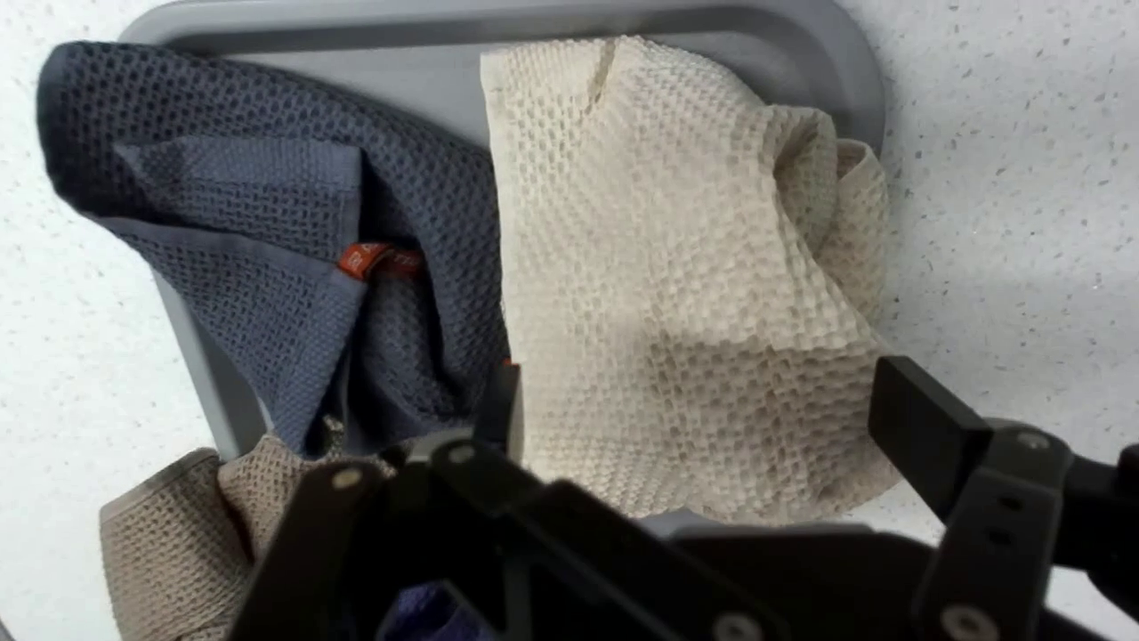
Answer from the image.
Q: i need the depth for the dark blue-grey cloth located at 235,166
Roughly is fine.
A: Around 10 inches.
Q: Ignore everything else; how wide is the cream waffle-weave towel located at 694,207? Roughly is fine.
A: The cream waffle-weave towel located at 694,207: about 5 inches.
Q: In terms of depth, which comes first from the camera: the cream waffle-weave towel located at 694,207 or the grey rectangular tray?
A: The cream waffle-weave towel, by the look of it.
Q: What's the 3D distance the cream waffle-weave towel located at 694,207 to the dark blue-grey cloth located at 235,166? Roughly is fine.
A: 7 inches or so.
